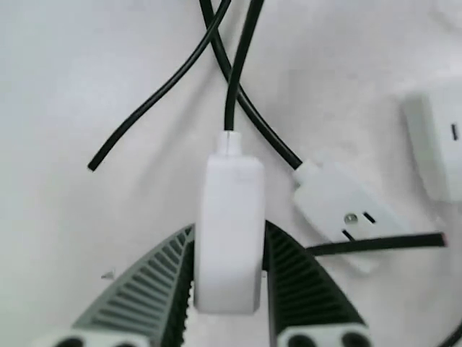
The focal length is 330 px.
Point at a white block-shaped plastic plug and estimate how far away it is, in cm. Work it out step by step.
Position in the image: (229, 231)
Edges: (227, 314), (232, 132)
Apparent span = √((232 - 227)² + (314 - 132)²) = 182 px
True span ≈ 5.8 cm
Depth = focal length × true span / apparent span = 330 × 5.8 / 182 = 10.5 cm
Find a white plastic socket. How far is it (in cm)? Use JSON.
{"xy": [343, 210], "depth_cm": 12.2}
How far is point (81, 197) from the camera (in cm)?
15.4
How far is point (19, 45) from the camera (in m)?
0.137
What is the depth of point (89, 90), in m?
0.139
